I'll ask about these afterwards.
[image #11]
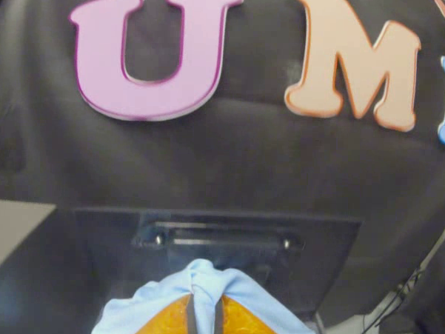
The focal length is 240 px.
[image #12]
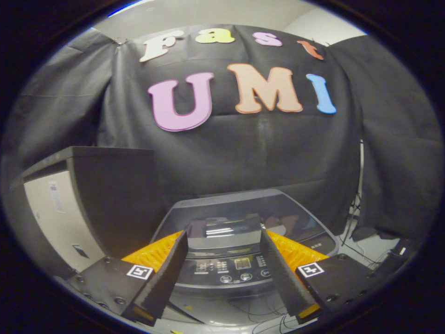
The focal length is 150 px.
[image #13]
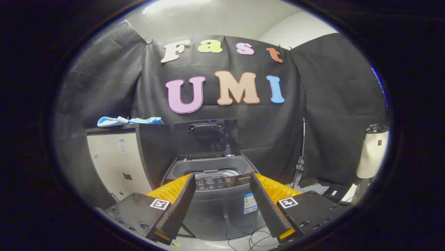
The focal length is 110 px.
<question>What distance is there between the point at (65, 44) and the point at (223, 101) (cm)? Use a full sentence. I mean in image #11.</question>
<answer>The Euclidean distance from the point at (65, 44) to the point at (223, 101) measures 33.7 centimeters.</answer>
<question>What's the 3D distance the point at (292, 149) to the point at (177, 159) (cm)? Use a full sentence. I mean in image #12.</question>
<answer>The distance of the point at (292, 149) from the point at (177, 159) is about 43.7 centimeters.</answer>
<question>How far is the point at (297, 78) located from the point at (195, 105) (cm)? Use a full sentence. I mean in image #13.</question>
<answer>The straight-line distance between the point at (297, 78) and the point at (195, 105) is 103.5 centimeters.</answer>
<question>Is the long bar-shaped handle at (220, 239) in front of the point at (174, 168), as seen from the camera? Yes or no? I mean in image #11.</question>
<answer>Yes.</answer>
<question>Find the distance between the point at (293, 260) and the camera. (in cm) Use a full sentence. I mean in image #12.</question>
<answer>The point at (293, 260) appears at a camera distance of 7.7 centimeters.</answer>
